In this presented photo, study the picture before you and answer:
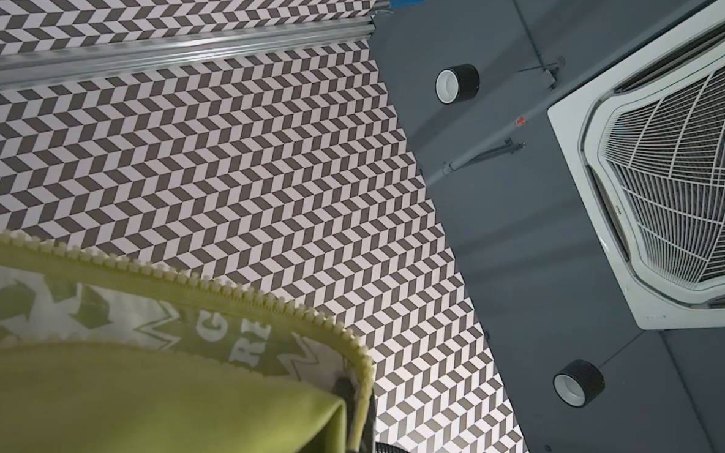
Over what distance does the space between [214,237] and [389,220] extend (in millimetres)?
328

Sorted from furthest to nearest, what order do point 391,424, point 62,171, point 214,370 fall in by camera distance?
point 391,424, point 62,171, point 214,370

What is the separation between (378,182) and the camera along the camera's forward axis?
2.624 feet

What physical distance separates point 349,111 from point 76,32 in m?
0.465

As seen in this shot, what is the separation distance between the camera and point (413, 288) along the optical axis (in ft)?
2.582

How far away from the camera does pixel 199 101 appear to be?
2.172ft

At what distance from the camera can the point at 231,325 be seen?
4.42 inches

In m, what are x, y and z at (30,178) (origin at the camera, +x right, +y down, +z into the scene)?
(-0.470, -0.063, 0.524)

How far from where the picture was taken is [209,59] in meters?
0.676

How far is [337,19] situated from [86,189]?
1.790ft

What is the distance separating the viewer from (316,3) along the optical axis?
741 millimetres

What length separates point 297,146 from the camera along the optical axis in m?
0.735

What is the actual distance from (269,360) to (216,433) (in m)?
0.030

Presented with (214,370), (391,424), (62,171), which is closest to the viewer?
(214,370)

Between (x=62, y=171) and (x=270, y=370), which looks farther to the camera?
(x=62, y=171)

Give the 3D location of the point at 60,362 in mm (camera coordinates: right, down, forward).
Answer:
(-77, 33, 95)

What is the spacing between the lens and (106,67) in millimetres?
594

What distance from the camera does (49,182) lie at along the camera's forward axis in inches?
21.07

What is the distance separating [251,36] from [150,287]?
706 mm

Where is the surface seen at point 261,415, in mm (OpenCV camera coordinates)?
(-22, 38, 87)

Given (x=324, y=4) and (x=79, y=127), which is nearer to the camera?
(x=79, y=127)

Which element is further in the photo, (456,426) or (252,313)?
(456,426)

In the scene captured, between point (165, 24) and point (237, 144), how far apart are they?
0.672 feet
